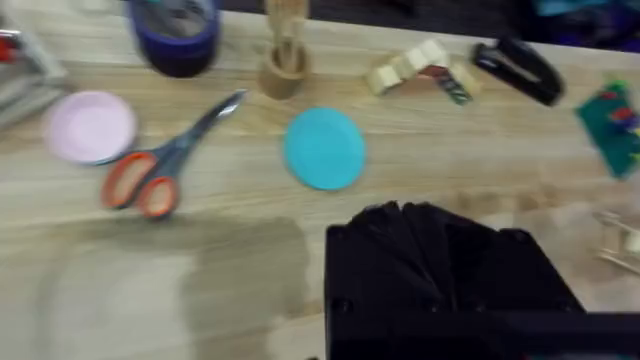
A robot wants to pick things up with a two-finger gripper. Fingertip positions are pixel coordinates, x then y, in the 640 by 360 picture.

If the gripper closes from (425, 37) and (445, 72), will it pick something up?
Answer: No

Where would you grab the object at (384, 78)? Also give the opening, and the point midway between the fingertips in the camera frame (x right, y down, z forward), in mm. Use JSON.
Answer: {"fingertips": [[396, 51], [414, 85]], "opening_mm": 57, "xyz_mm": [130, -169, 537]}

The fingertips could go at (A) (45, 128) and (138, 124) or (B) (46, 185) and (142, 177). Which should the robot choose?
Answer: A

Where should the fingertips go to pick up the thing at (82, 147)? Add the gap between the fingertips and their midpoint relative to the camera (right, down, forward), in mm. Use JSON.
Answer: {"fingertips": [[45, 132], [138, 129]], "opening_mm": 90, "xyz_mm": [-247, -59, 403]}

